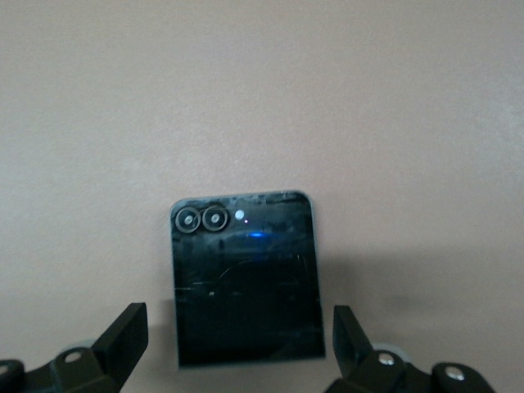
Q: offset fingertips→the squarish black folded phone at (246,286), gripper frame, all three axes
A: right by 0.2 cm; up by 1.4 cm; forward by 0.1 cm
